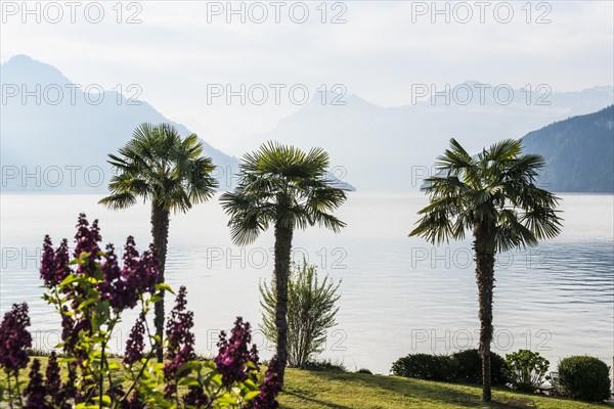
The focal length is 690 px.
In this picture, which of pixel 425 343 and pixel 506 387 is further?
pixel 425 343

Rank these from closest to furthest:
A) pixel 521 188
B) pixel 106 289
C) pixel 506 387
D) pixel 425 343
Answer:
pixel 106 289
pixel 521 188
pixel 506 387
pixel 425 343

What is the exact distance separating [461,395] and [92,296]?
773 inches

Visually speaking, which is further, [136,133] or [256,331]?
[256,331]

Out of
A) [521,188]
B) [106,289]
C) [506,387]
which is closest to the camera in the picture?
[106,289]

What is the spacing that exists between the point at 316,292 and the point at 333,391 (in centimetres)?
920

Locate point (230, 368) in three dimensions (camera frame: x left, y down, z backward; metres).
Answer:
(0.61, 1.31, -5.52)

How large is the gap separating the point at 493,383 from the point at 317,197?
35.4 feet

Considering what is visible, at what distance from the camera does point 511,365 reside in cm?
2641

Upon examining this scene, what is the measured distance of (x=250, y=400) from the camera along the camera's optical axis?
20.1 ft

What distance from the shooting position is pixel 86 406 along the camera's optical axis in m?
5.59

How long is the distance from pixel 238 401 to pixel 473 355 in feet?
72.1

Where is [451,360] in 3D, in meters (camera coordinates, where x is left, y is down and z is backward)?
(-5.73, 6.17, -27.45)

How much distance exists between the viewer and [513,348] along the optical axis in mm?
56156

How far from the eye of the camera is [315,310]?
3150cm

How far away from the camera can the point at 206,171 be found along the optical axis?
2575cm

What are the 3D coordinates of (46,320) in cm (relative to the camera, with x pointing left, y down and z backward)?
(2375, 1059, -6328)

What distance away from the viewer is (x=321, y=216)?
922 inches

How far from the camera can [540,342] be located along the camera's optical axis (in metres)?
59.6

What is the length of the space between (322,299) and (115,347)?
2712 cm

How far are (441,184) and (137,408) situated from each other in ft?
57.4

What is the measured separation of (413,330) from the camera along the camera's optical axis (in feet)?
216

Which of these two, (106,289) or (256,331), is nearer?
(106,289)
